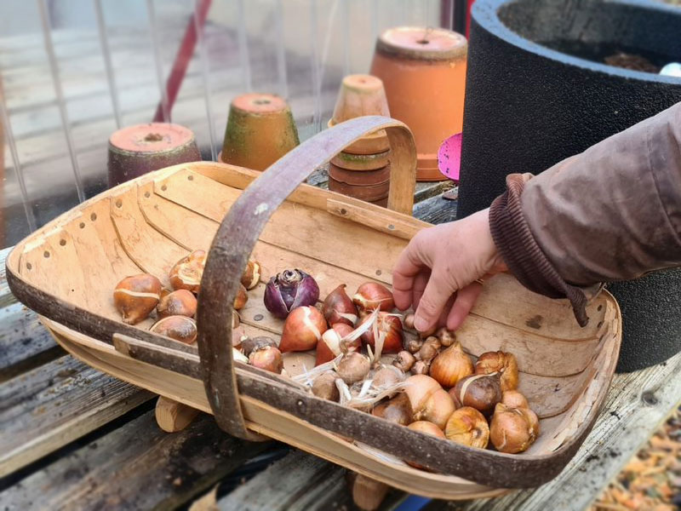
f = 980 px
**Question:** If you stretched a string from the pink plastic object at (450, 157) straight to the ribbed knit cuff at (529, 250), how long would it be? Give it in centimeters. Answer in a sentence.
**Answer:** Measured point to point, the pink plastic object at (450, 157) and the ribbed knit cuff at (529, 250) are 42.1 centimeters apart.

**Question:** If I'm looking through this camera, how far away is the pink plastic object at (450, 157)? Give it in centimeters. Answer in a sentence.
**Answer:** The camera is separated from the pink plastic object at (450, 157) by 116.2 centimeters.

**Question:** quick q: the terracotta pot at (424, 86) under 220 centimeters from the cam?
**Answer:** yes

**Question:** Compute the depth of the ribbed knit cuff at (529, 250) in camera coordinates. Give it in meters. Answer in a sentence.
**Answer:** Relative to the camera, the ribbed knit cuff at (529, 250) sits at a depth of 0.757 meters.

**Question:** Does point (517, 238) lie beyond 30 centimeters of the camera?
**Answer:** yes

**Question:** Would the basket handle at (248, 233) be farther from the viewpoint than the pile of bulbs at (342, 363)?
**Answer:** no

